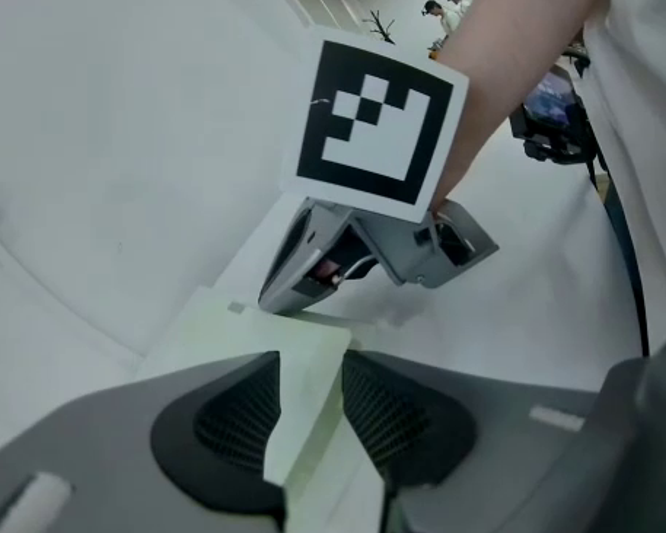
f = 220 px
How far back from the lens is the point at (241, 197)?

58.5 cm.

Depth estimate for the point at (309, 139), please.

8.8 cm.

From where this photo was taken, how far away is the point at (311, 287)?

14.4 cm.

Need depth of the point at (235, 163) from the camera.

57.0 cm.

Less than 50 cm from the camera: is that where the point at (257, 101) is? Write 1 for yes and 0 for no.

0

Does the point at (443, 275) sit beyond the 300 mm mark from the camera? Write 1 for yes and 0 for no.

0

